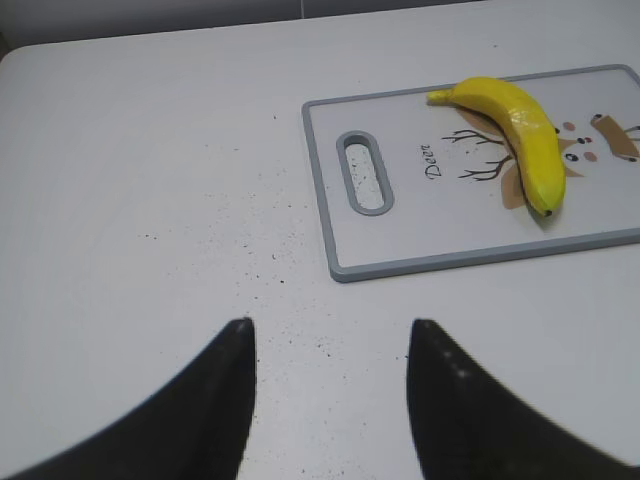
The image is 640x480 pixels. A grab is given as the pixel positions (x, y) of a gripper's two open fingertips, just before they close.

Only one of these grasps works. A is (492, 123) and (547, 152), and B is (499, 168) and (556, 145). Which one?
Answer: B

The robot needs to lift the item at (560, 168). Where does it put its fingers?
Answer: [[481, 145], [559, 132]]

